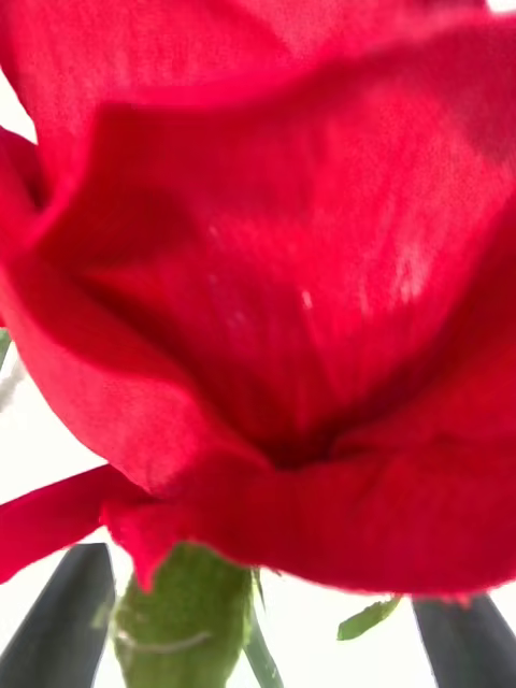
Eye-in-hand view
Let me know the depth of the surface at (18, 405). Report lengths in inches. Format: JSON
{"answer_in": 4.3}

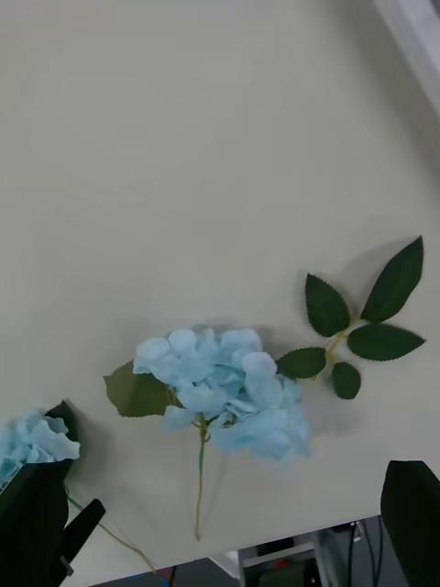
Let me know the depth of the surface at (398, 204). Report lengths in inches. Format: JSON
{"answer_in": 10.4}

